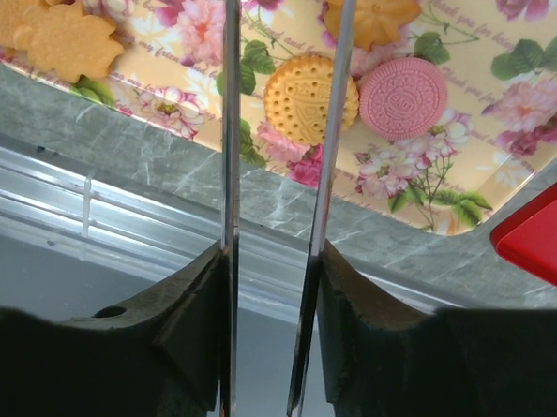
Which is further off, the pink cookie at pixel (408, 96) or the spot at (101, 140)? The spot at (101, 140)
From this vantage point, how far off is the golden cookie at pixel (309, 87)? 17.9 cm
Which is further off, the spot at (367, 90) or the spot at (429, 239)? The spot at (429, 239)
